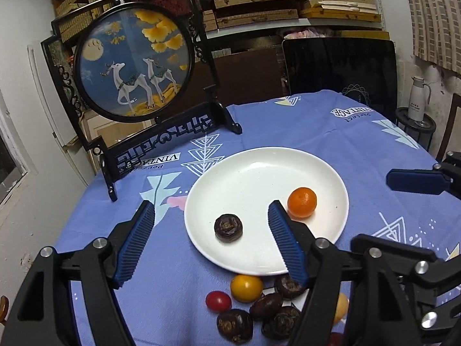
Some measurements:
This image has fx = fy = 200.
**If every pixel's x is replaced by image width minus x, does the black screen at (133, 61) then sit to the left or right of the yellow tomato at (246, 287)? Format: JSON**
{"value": "right"}

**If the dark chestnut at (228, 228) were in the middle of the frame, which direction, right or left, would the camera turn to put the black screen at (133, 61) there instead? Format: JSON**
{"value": "left"}

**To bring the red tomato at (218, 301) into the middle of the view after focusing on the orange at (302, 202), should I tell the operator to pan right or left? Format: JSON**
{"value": "left"}

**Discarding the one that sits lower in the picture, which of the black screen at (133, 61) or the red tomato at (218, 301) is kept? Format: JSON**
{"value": "the black screen"}

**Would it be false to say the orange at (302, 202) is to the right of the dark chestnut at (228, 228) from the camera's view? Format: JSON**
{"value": "no"}

